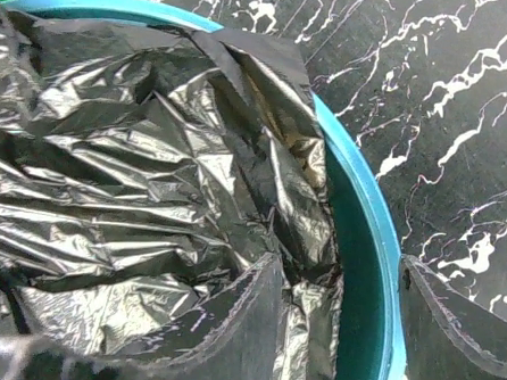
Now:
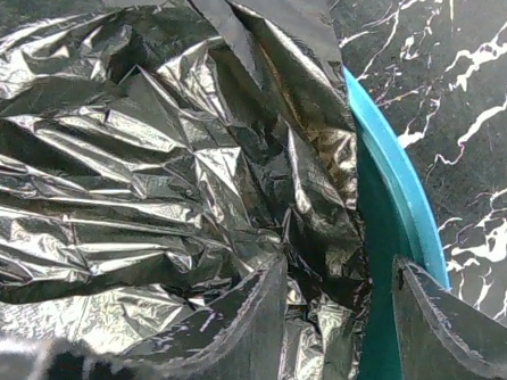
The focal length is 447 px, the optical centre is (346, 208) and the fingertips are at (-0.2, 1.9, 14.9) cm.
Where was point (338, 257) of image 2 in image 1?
[314, 246]
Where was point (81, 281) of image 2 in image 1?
[105, 275]
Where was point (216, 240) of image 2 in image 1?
[217, 238]
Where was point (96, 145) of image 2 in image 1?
[120, 159]
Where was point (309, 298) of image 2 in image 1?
[293, 283]
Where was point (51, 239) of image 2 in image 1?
[82, 239]
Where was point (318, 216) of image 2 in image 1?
[297, 212]
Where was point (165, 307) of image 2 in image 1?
[175, 294]
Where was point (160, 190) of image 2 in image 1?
[171, 195]
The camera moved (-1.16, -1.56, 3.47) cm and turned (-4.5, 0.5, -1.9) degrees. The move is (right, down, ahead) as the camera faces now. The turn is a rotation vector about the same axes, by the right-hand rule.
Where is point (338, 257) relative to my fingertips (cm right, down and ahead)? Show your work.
Match in image 1: (314, 246)
Lens distortion: small
Without the rotation = (314, 246) rotated by (4.5, -0.5, 1.9) degrees = (310, 210)
Shift in y = 210 - 257 = -47 px
Pixels from centre = 210 - 208 = 2 px
Depth = (focal length * move down - pixels from centre * move ahead) / shift = (447 * (-1.56) - 2 * 3.47) / (-47) = (-697.32 - 6.94) / (-47) = -704.26 / (-47) = 15.0 cm
Right of the camera = (x - centre x) * depth / focal length = (338 - 346) * 15.0 / 447 = -0.3 cm
Down from the camera = (y - centre y) * depth / focal length = (257 - 208) * 15.0 / 447 = 1.6 cm
From the fingertips = (right, down, depth) - fingertips = (-0.3, 1.6, 15.0) - (-0.2, 1.9, 14.9) = (-0.1, -0.3, 0.1) cm
Would the fingertips close on that exact spot? yes
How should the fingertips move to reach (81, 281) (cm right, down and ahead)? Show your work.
Match in image 1: (105, 275)
Lens distortion: small
Without the rotation = (105, 275) rotated by (4.5, -0.5, 1.9) degrees = (100, 232)
Shift in y = 232 - 281 = -49 px
Pixels from centre = 232 - 208 = 24 px
Depth = (focal length * move down - pixels from centre * move ahead) / shift = (447 * (-1.56) - 24 * 3.47) / (-49) = (-697.32 - 83.28) / (-49) = -780.6 / (-49) = 15.9 cm
Right of the camera: about -9.6 cm
Down from the camera: about 2.6 cm
From the fingertips = (right, down, depth) - fingertips = (-9.6, 2.6, 15.9) - (-0.2, 1.9, 14.9) = (-9.4, 0.7, 1.0) cm
Would the fingertips close on that exact spot? no
